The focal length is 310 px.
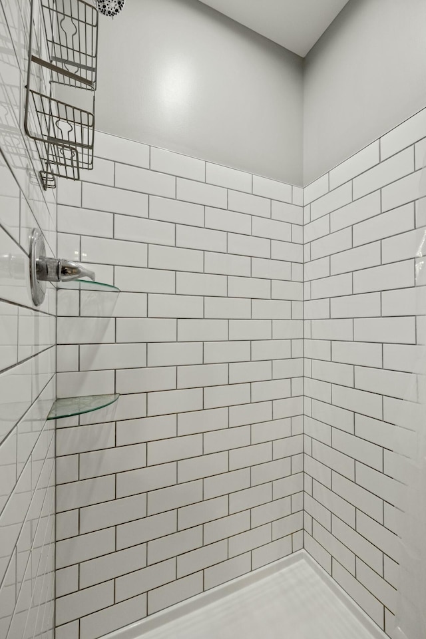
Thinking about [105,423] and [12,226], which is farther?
[105,423]

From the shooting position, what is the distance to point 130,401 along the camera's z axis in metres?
1.13

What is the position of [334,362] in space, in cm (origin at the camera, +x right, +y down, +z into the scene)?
(51, 18, 131)

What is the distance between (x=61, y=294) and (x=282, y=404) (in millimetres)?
1028

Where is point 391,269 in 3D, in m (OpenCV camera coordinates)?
(0.61, -0.17, 1.08)

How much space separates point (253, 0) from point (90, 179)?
3.33 feet

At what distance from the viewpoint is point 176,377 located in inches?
47.6

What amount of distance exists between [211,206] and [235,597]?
1610mm

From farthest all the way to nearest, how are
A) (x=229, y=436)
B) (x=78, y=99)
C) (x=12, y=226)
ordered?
(x=229, y=436) → (x=78, y=99) → (x=12, y=226)

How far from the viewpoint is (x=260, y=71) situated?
142 cm

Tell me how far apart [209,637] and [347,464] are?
80cm

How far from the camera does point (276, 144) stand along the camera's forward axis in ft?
4.78

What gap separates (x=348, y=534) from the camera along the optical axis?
123 cm

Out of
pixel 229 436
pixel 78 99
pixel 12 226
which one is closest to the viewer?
pixel 12 226

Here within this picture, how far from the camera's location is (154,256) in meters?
1.17

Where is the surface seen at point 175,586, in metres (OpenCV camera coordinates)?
(-0.14, 1.02, 1.20)

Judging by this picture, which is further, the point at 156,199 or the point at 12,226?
the point at 156,199

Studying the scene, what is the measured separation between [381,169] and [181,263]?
2.61 feet

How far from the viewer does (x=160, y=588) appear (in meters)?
1.17

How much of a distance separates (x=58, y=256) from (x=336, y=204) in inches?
43.2

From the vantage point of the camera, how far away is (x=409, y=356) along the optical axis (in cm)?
101

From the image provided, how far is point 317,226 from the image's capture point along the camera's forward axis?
142 centimetres

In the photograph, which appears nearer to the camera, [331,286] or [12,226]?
[12,226]
